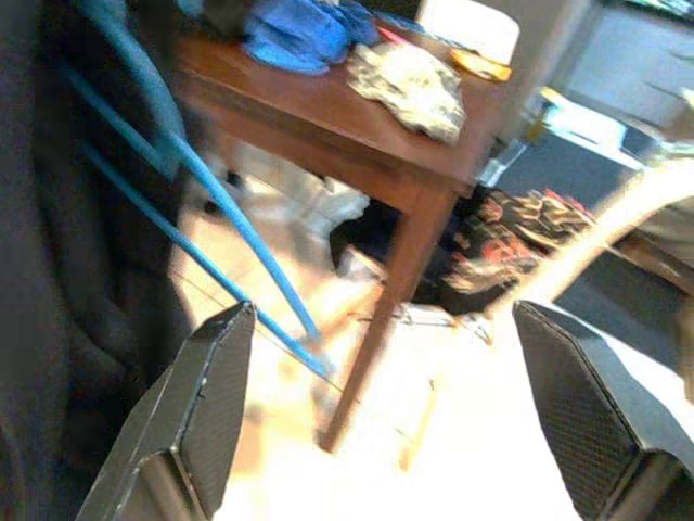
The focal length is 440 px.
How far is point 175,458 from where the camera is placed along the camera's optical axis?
6.9cm

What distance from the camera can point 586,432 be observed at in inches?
3.13

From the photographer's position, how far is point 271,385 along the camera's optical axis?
1024 mm

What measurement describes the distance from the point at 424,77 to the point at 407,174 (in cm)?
20.9

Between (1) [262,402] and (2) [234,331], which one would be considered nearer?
(2) [234,331]

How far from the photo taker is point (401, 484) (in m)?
0.91

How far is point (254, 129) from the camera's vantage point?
0.58 meters

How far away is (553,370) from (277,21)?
737 millimetres

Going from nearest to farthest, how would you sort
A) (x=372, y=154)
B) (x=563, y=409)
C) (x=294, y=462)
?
(x=563, y=409)
(x=372, y=154)
(x=294, y=462)

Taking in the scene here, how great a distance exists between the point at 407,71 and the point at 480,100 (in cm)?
18.4

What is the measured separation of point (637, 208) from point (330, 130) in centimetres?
42.5

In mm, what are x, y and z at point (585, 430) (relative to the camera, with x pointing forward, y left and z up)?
(80, -43, -32)

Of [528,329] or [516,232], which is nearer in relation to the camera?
[528,329]

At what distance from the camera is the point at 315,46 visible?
2.270ft

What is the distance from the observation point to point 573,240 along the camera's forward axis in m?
0.64

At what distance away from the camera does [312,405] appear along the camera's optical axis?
3.302 feet

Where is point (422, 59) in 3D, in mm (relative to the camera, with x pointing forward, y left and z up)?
(672, -116, 303)
